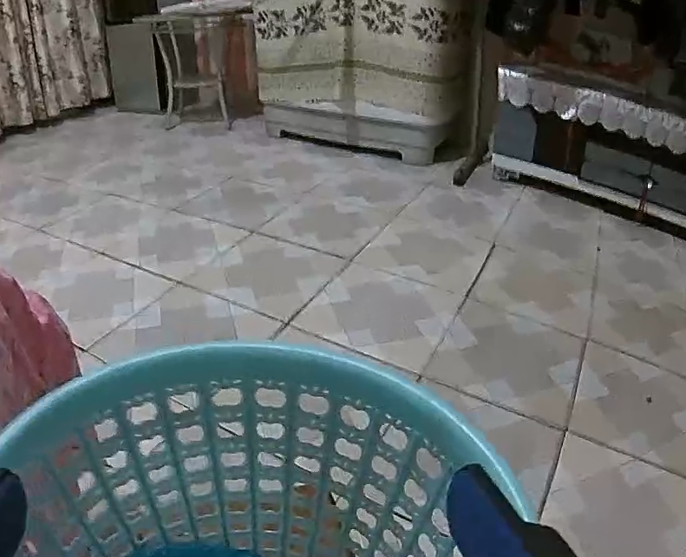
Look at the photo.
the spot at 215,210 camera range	5.1 feet
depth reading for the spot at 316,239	4.7 feet
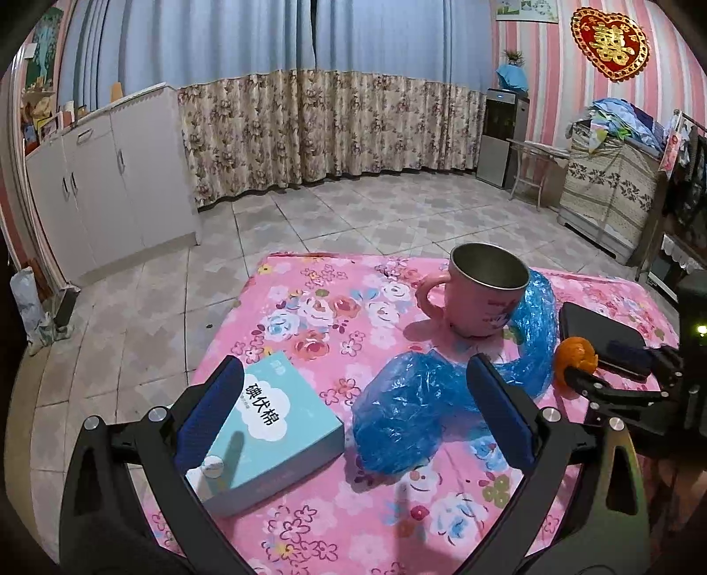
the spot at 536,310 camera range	0.8 feet
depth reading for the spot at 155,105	2.7 feet
